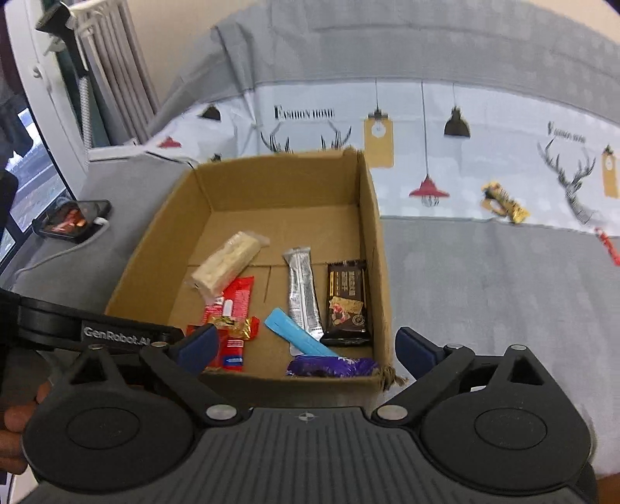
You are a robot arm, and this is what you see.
### Give the depth of the phone at 72,221 relative to the camera.
30.7cm

### Give the depth of the silver stick at 304,295 relative to the camera.
35.0cm

### Give the depth of the dark chocolate bar at 347,301 relative to the camera.
32.8cm

### Give the depth of pixel 352,251 relative to the camera.
40.0cm

### Give the depth of the open cardboard box at 374,233 relative to the camera.
29.1cm

### Give the depth of the purple bar at 333,366 relative to the camera.
21.9cm

### Which is farther from the spot the photo was taken from, the blue stick at 297,335 or the pale nougat bar at 227,266?
The pale nougat bar

### Range to pixel 338,166?
42.1cm

